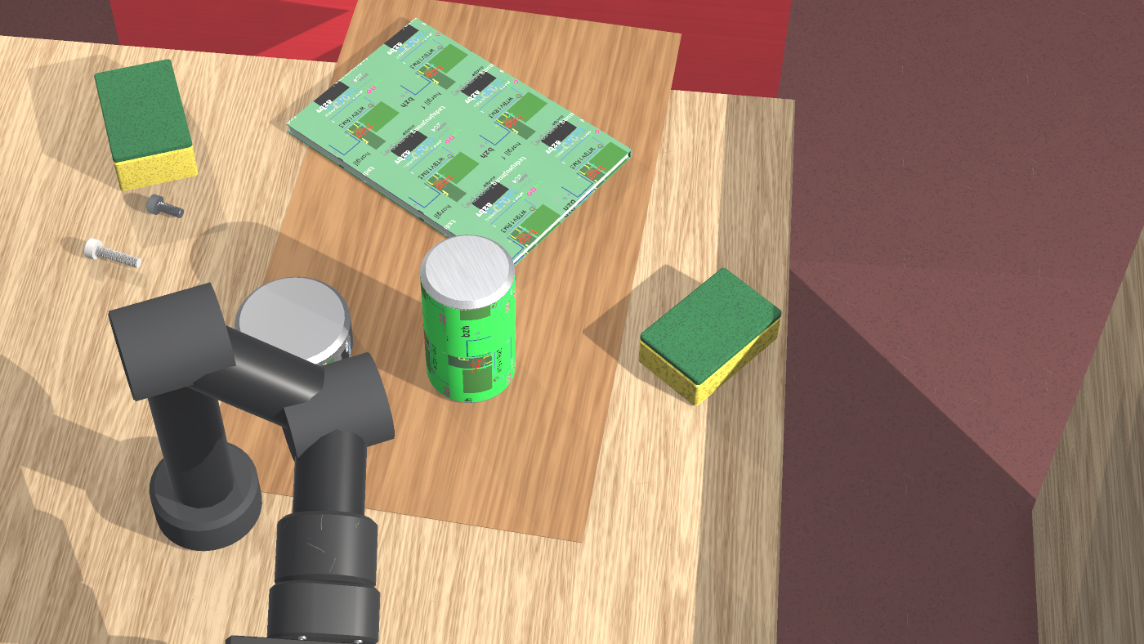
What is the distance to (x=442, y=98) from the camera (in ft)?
5.342

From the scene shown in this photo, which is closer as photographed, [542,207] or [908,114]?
[542,207]

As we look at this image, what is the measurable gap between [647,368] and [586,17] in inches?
26.50

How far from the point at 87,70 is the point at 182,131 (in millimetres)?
147

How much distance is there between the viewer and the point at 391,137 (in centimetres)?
160.1

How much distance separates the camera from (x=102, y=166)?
1591 millimetres

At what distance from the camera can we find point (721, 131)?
64.03 inches

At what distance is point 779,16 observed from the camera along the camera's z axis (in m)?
2.028

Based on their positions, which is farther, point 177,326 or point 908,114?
point 908,114

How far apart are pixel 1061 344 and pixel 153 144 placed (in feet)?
3.791

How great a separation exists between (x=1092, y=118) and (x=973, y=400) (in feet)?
1.558

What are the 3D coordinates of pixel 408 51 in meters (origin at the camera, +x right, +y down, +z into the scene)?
(-0.137, -0.226, 1.660)

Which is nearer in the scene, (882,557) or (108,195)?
(108,195)

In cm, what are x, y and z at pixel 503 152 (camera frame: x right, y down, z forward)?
(-5.5, -13.6, 159.4)

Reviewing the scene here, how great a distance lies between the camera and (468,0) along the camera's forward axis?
6.725ft

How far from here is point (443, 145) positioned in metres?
1.597

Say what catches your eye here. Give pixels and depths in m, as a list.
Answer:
- can (299,319): 1.459 m

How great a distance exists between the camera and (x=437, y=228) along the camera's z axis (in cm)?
155.7
